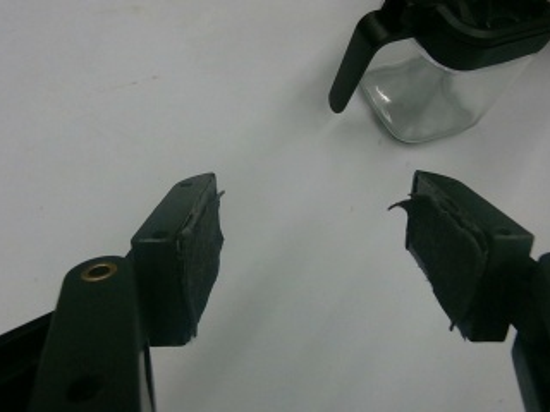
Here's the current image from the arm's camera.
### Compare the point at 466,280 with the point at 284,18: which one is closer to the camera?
The nearer one is the point at 466,280.

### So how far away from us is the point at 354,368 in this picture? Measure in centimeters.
Around 17.9 centimeters.

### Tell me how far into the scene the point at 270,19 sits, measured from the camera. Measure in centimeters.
Roughly 28.5 centimeters from the viewpoint.

